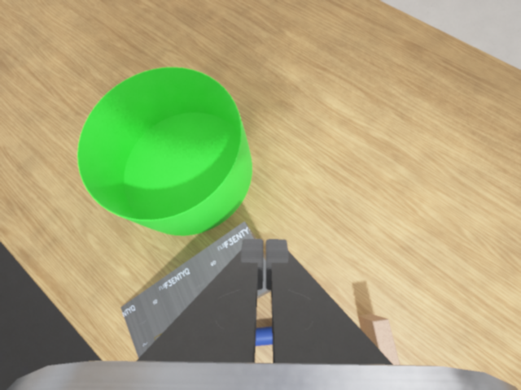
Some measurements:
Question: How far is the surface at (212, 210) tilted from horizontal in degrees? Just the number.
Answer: 89

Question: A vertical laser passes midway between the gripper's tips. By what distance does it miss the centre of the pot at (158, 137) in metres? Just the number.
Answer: 0.202

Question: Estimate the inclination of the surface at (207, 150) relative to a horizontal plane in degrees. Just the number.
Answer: 0

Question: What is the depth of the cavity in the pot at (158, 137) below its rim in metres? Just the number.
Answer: 0.097

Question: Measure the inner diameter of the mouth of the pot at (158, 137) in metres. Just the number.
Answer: 0.189

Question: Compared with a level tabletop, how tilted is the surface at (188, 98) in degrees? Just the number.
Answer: 89

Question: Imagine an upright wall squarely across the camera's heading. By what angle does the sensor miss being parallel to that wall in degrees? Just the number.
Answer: 72

